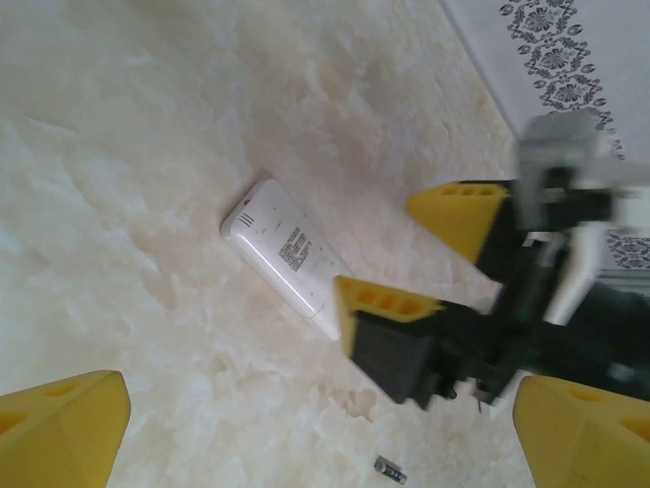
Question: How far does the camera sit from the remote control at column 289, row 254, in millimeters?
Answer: 277 millimeters

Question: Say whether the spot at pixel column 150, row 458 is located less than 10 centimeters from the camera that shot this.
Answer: no

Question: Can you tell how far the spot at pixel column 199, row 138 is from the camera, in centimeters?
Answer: 25.3 centimeters

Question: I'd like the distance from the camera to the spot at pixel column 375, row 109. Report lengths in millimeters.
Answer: 369 millimeters

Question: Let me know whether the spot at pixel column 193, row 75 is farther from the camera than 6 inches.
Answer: yes

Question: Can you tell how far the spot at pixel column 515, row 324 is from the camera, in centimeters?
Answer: 16.9 centimeters

